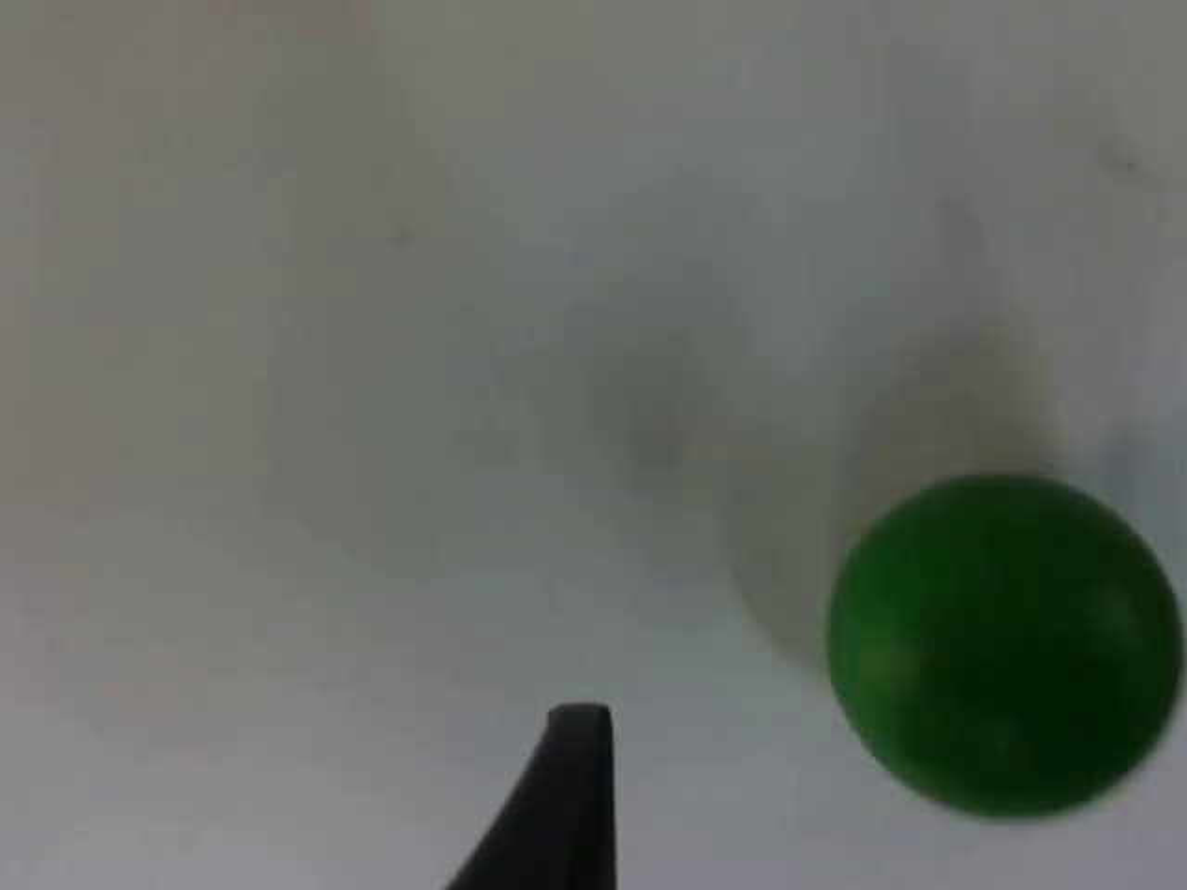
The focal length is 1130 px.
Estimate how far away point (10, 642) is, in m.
0.16
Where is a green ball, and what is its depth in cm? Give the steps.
Position in the image: (1008, 638)
Opposite edges: (1004, 475), (1004, 816)
Size in pixels = 816 − 475 = 341 px
Real size ≈ 4.3 cm
Distance from the camera = focal length × real size ÷ size in pixels = 1130 × 4.3 ÷ 341 = 14.2 cm
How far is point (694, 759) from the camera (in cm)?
17.5
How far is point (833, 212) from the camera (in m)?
0.16
